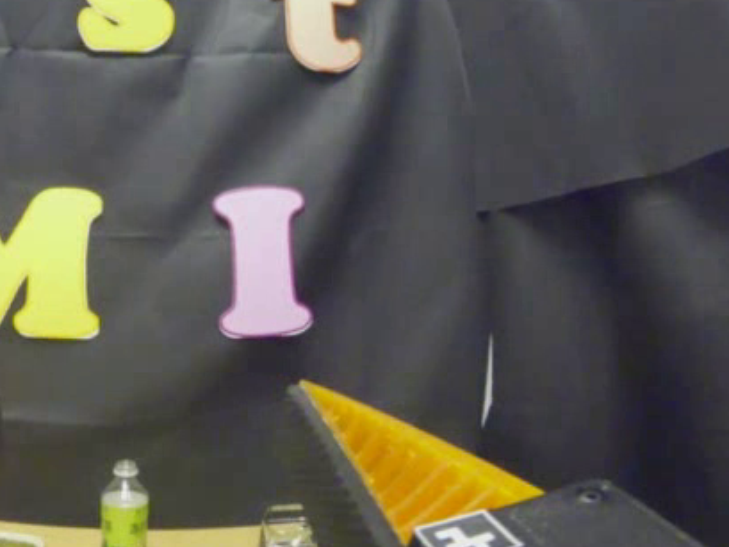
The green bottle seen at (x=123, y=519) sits 0.612 m from the camera.
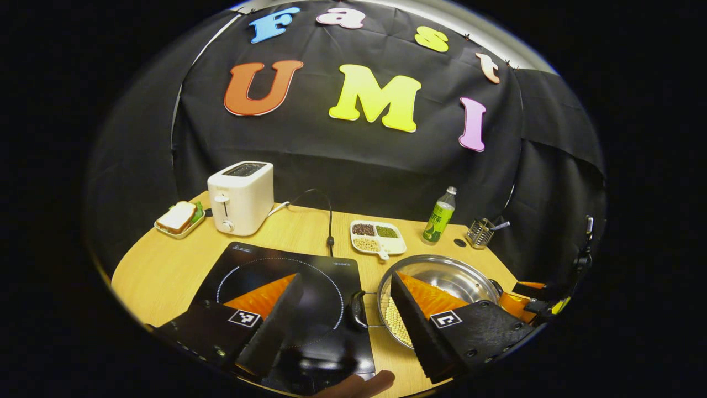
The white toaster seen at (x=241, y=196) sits 0.334 m from the camera.
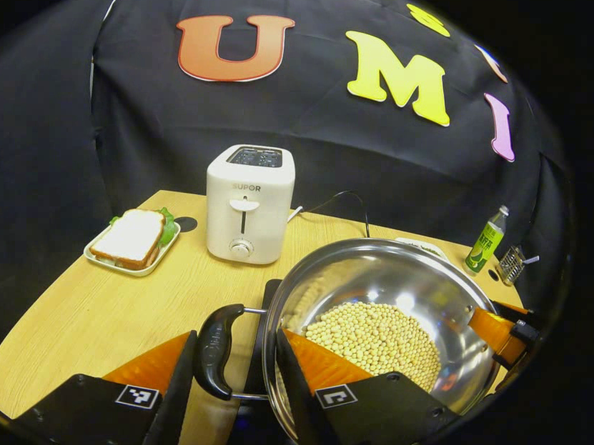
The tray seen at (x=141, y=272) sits 0.250 m from the camera.
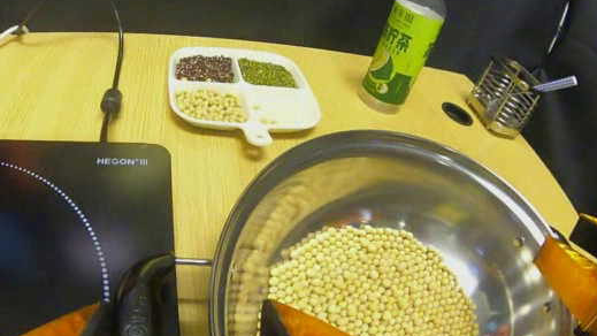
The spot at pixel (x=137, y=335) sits 0.119 m from the camera.
